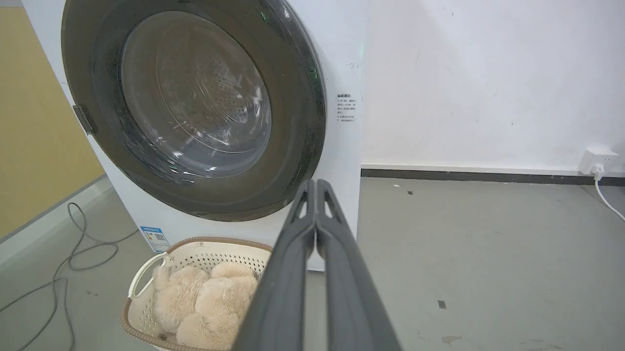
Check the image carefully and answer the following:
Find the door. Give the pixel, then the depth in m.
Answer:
(195,98), 0.483 m

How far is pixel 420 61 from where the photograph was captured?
2.551ft

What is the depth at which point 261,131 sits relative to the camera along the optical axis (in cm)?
48.0

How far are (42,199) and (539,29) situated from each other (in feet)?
5.901

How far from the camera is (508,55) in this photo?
0.722m

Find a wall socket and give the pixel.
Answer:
[597, 161]

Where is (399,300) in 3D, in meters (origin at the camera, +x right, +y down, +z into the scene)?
(0.223, 0.316, 0.590)

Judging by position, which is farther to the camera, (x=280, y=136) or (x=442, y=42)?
(x=442, y=42)

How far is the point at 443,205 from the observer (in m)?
0.866

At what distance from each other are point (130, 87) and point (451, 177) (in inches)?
42.45

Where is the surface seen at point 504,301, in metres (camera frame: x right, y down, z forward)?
(0.474, 0.310, 0.559)

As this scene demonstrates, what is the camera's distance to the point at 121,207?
3.261ft

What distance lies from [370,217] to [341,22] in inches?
25.68

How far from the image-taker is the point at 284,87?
363 millimetres

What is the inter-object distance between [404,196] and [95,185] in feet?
4.434

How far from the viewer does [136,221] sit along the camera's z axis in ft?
2.155

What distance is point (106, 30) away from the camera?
37.9 centimetres

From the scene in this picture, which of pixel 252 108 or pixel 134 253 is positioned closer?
pixel 252 108

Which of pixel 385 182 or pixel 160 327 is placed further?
pixel 385 182
